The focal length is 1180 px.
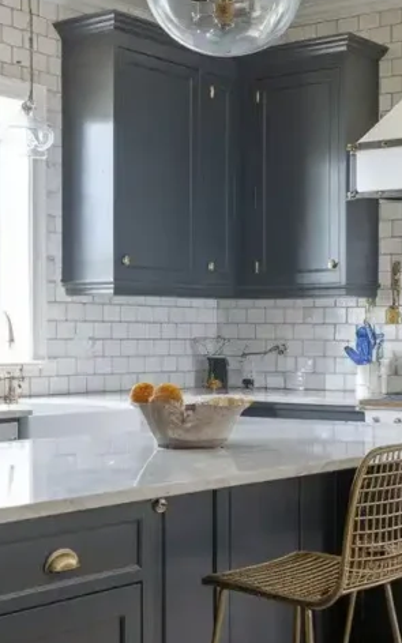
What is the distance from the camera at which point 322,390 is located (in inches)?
264

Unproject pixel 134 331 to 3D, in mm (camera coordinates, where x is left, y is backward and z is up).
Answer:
(371, -6671, -58)

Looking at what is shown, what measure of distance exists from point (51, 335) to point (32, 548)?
12.4 feet

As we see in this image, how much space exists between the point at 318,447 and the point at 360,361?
9.52ft

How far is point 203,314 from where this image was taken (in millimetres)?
7145

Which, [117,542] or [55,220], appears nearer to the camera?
[117,542]

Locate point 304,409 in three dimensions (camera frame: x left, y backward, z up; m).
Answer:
(-0.53, -6.06, -0.45)

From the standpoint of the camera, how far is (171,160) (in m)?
6.26

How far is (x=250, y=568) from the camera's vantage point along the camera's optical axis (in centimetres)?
298

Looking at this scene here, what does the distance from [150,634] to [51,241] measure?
3696 mm

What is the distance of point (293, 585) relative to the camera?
2.80 m

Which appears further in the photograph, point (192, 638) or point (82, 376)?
point (82, 376)

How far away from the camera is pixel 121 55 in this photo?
5988 millimetres

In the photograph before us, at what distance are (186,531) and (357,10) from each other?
4.27 meters

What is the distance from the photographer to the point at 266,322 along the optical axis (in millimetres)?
6983

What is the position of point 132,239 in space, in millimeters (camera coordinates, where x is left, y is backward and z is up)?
(342, -6037, 417)

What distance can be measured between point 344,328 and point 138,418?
1.51 m

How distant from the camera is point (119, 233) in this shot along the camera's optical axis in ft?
19.6

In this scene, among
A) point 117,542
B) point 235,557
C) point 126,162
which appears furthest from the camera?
point 126,162

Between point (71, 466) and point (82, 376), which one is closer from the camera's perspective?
point (71, 466)

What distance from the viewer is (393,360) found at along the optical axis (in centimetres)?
640

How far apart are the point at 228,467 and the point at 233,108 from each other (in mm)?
3979

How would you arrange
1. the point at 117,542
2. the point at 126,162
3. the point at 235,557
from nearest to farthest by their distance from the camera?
1. the point at 117,542
2. the point at 235,557
3. the point at 126,162
